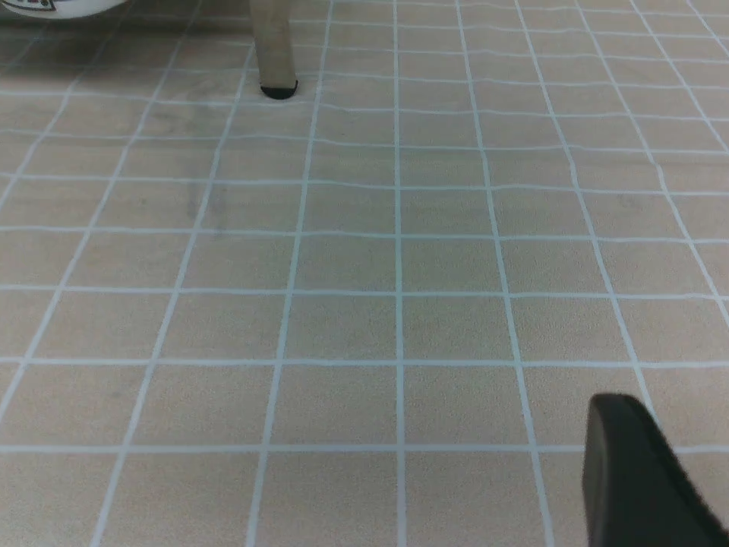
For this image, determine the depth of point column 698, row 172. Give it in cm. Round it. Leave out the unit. 39
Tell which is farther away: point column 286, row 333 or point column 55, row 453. point column 286, row 333
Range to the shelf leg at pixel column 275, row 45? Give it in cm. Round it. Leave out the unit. 41
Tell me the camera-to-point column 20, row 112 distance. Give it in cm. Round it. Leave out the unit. 43
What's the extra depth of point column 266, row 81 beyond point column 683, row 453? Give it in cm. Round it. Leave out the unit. 18
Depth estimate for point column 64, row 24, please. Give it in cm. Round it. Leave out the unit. 52
